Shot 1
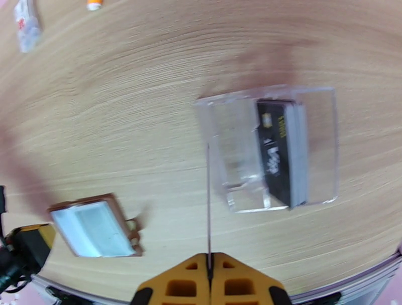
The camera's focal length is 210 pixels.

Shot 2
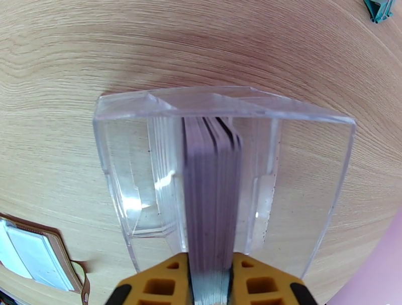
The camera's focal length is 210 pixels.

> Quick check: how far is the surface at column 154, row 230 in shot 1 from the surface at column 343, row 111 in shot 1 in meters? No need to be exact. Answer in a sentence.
The real-world distance between the surface at column 154, row 230 in shot 1 and the surface at column 343, row 111 in shot 1 is approximately 0.28 m.
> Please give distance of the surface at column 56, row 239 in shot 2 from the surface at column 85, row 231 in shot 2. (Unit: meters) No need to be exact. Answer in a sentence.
Measured point to point, the surface at column 56, row 239 in shot 2 and the surface at column 85, row 231 in shot 2 are 0.04 m apart.
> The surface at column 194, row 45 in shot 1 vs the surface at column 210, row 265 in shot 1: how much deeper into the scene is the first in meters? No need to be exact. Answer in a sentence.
Along the optical axis, the surface at column 194, row 45 in shot 1 is offset behind the surface at column 210, row 265 in shot 1 by 0.11 m.
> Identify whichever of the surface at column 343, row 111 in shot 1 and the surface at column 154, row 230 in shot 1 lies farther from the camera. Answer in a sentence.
Measured from the camera, the farther of the surface at column 343, row 111 in shot 1 and the surface at column 154, row 230 in shot 1 is the surface at column 154, row 230 in shot 1.
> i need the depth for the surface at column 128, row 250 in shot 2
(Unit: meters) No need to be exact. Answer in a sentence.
Measured from the camera, the surface at column 128, row 250 in shot 2 is 0.16 m away.
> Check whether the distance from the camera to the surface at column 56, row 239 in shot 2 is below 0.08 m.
no
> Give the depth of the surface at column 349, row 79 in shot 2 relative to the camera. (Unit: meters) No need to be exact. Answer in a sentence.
The distance between the lens and the surface at column 349, row 79 in shot 2 is 0.13 m.
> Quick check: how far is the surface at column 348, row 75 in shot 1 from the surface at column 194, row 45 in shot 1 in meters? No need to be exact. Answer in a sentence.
Measured in 3D, the distance from the surface at column 348, row 75 in shot 1 to the surface at column 194, row 45 in shot 1 is 0.17 m.
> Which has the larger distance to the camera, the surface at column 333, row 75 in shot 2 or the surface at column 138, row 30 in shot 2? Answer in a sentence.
Looking at the surface at column 333, row 75 in shot 2 and the surface at column 138, row 30 in shot 2, the one further back is the surface at column 333, row 75 in shot 2.
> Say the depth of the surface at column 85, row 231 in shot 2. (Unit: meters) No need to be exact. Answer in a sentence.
The camera is separated from the surface at column 85, row 231 in shot 2 by 0.14 m.
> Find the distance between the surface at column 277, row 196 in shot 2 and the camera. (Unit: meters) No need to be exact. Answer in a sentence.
The surface at column 277, row 196 in shot 2 sits 0.16 m from the camera.
